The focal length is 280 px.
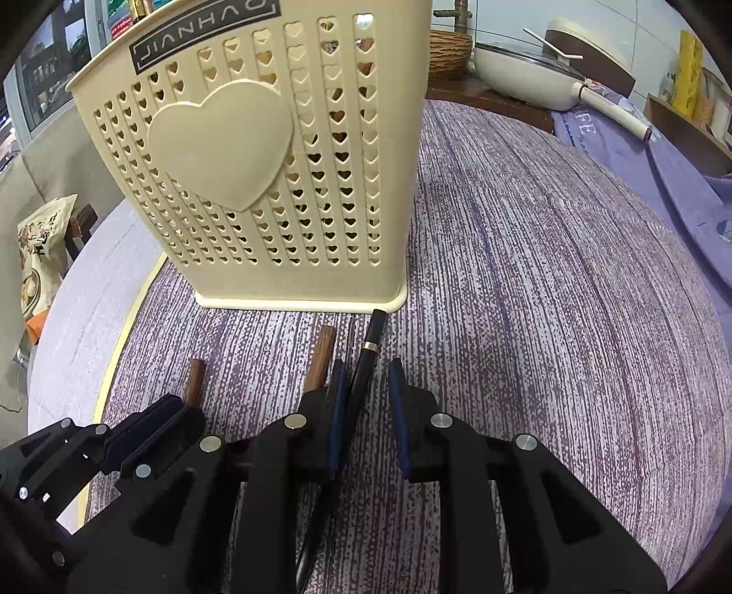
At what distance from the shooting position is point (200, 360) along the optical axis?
13.3 centimetres

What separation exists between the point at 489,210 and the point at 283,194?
0.555ft

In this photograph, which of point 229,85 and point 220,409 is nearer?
point 229,85

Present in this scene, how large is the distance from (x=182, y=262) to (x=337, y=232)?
0.091m

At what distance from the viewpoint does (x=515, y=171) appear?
0.784 ft

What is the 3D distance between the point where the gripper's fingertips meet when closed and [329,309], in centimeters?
4.0

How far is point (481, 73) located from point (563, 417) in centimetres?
69.7

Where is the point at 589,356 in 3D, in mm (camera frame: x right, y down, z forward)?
(131, 36, 123)

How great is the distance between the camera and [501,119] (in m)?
0.347

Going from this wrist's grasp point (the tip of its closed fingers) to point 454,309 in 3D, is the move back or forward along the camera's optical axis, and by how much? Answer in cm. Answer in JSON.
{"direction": "forward", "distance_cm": 1.9}

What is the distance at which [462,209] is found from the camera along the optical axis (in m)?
0.201

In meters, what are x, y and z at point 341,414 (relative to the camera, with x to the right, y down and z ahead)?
(-0.008, 0.040, 0.088)

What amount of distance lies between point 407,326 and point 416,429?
0.240 ft

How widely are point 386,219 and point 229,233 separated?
6.8 cm

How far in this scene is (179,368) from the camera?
0.134 meters

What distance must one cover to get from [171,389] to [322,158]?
14.3 centimetres

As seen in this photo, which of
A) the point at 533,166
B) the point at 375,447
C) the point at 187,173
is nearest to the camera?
the point at 187,173

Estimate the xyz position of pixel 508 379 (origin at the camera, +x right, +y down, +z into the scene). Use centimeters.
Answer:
(7.1, 4.2, 12.2)

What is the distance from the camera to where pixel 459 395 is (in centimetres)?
12.0

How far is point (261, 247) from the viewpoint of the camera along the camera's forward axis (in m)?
0.116

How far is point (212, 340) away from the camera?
14.3 centimetres

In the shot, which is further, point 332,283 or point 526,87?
point 526,87

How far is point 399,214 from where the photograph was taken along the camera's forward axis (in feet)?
0.330

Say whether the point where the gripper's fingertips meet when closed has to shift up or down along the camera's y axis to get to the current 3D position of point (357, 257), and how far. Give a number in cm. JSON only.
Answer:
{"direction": "up", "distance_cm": 5.2}

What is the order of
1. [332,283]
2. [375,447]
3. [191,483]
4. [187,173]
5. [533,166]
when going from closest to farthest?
[191,483] → [187,173] → [375,447] → [332,283] → [533,166]

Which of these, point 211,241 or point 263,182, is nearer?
point 263,182

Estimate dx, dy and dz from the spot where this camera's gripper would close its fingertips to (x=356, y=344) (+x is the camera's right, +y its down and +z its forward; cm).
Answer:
(-0.5, -1.2, 1.0)
